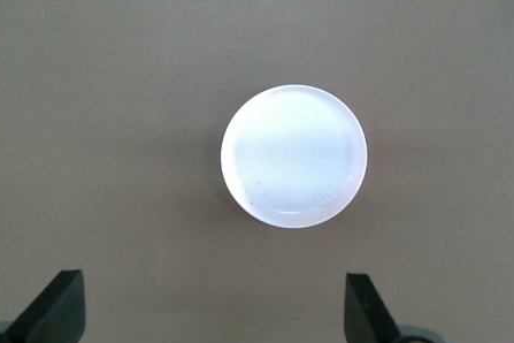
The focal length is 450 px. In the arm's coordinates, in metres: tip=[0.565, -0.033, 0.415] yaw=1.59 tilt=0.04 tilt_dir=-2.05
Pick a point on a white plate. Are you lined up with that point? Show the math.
White plate: pixel (294, 147)
Spot straight below the gripper: (246, 136)
Gap right in the picture ≈ 0.063 m
Gap up in the picture ≈ -0.015 m
Picture right, in the arm's axes = (cos(yaw), sin(yaw)) = (cos(1.59), sin(1.59)) = (-0.019, 1.000)
Picture up, in the arm's axes = (-sin(yaw), cos(yaw)) = (-1.000, -0.019)
Move = gap right * picture right + gap up * picture up = 0.063 * (-0.019, 1.000) + (-0.015) * (-1.000, -0.019) = (0.014, 0.063) m
New position = tip + move = (0.565, -0.033) + (0.014, 0.063) = (0.579, 0.030) m
Length of the move = sqrt(0.014^2 + 0.063^2) = 0.065 m
Lined up (within 0.02 m)? 0.065 >= 0.02, so no
